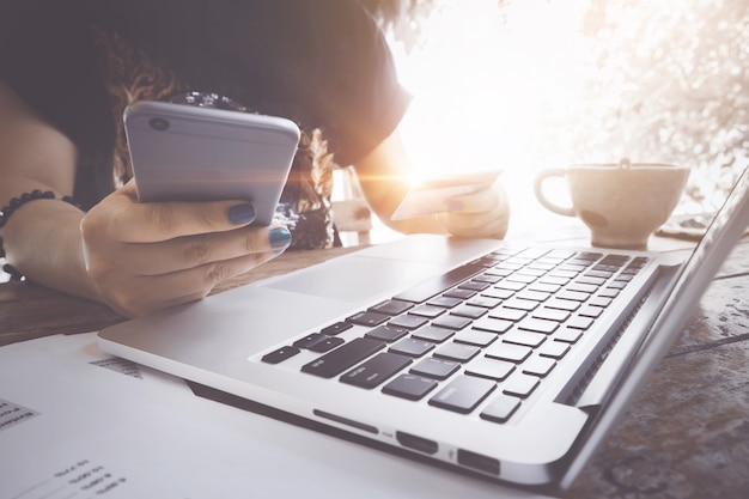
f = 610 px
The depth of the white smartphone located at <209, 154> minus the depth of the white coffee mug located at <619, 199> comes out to -0.19 m.
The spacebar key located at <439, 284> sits 0.36 m from the camera.
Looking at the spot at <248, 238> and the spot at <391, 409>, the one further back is the spot at <248, 238>.
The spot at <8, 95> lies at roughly 0.58 m from the camera.
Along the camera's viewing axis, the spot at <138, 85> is 0.60 m out.
